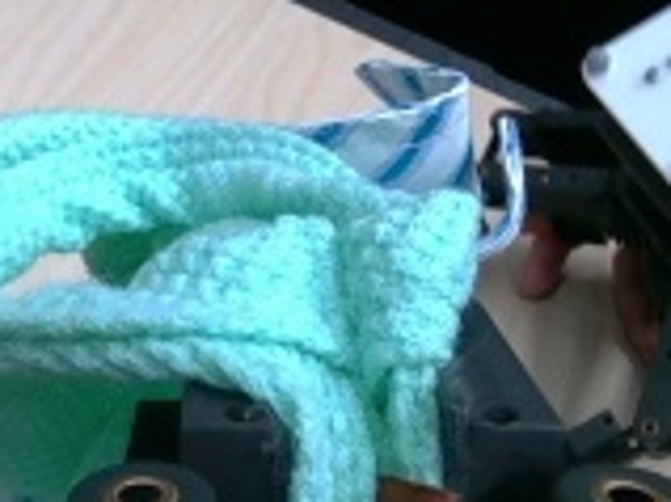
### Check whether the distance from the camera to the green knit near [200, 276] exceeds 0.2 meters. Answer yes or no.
no

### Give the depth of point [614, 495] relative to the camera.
~7.5 centimeters

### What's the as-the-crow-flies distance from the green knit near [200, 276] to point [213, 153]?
~1.8 centimeters

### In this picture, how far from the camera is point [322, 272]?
~9.7 centimeters

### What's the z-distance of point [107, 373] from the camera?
~8.8 centimeters

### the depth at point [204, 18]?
~43.9 centimeters

